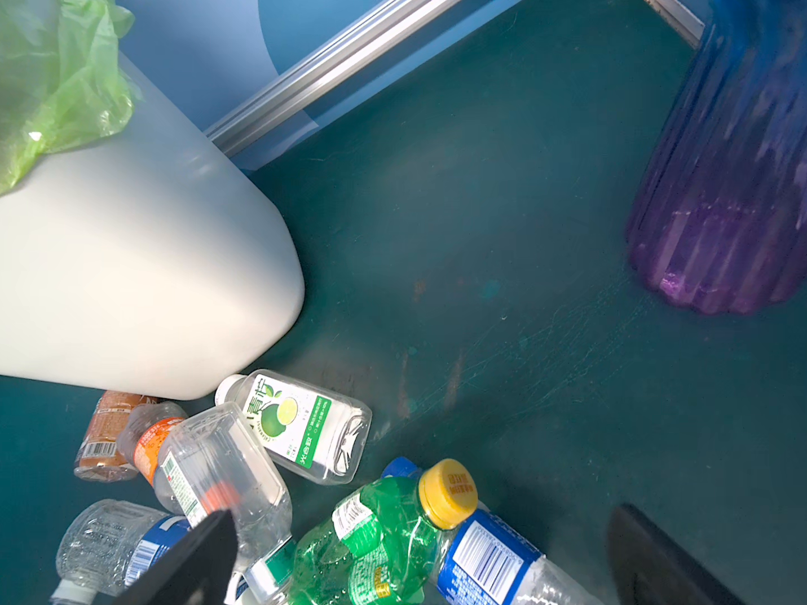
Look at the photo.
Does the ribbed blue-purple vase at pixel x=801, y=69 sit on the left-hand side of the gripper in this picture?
No.
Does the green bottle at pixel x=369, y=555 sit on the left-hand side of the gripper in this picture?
Yes.
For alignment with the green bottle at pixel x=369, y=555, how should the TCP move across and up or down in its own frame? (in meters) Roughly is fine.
left: 0.02; down: 0.14
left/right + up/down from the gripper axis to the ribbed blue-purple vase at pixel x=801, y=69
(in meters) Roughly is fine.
right: 0.13; up: 0.10
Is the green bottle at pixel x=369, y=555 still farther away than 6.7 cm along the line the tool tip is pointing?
Yes.
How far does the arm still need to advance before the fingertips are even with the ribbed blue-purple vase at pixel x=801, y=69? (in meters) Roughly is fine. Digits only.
0.08
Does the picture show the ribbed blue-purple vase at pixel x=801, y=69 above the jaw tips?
Yes.
